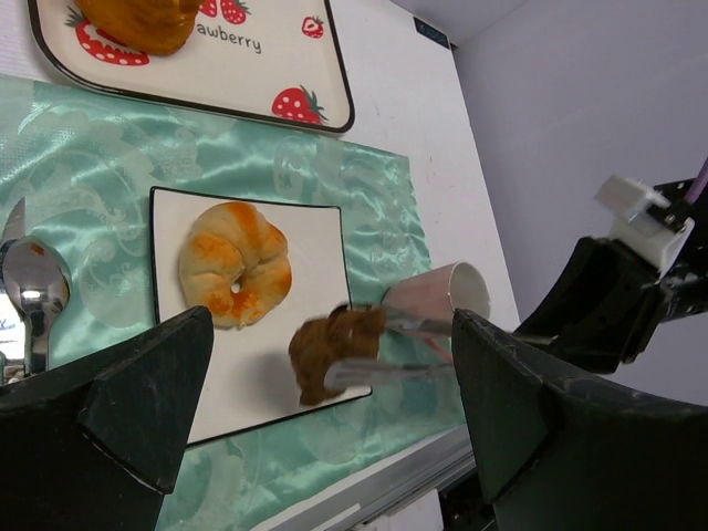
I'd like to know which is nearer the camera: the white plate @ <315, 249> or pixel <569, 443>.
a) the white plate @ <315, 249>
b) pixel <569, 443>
b) pixel <569, 443>
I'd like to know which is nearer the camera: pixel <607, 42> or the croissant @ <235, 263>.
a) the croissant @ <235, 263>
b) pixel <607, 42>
a) the croissant @ <235, 263>
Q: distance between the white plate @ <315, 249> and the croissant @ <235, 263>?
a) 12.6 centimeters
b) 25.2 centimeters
a) 12.6 centimeters
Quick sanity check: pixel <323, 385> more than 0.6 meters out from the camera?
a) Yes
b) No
b) No
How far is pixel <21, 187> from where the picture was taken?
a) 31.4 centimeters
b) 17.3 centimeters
a) 31.4 centimeters
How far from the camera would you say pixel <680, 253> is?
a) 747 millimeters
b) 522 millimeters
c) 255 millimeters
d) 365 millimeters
d) 365 millimeters
